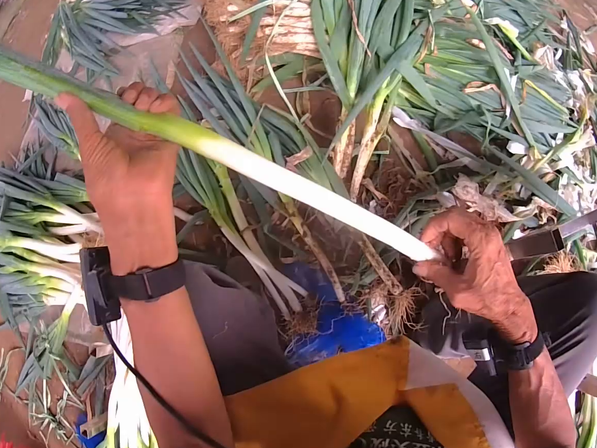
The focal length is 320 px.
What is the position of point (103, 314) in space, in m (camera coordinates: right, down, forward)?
(-0.175, 0.079, 0.236)

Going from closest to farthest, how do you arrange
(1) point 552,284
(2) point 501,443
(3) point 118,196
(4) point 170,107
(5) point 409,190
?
(3) point 118,196
(4) point 170,107
(2) point 501,443
(1) point 552,284
(5) point 409,190

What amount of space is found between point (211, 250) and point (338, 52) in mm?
598

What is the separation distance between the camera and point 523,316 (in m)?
0.25

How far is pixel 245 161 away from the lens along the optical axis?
26.9 centimetres

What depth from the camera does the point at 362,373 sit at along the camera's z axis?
0.41 metres

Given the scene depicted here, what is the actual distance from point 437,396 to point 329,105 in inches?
30.66

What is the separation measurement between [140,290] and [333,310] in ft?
1.78

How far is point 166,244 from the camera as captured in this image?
0.777ft

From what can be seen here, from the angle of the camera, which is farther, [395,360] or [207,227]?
[207,227]

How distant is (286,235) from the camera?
0.79 metres

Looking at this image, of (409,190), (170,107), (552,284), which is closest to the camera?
(170,107)

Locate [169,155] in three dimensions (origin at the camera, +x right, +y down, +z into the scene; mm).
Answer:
(-109, -58, 248)

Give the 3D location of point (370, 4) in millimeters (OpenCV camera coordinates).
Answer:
(161, -519, 603)

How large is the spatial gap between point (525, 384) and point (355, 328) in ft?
1.46

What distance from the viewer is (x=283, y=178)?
28.2cm

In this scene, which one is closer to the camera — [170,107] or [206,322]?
[170,107]

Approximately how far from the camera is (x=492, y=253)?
26.5cm

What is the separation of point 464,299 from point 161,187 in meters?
0.29

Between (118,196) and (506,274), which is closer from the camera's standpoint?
(118,196)

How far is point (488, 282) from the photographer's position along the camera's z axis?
0.27m

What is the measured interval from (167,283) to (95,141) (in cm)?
12.9

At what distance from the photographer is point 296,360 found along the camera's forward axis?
72.5cm
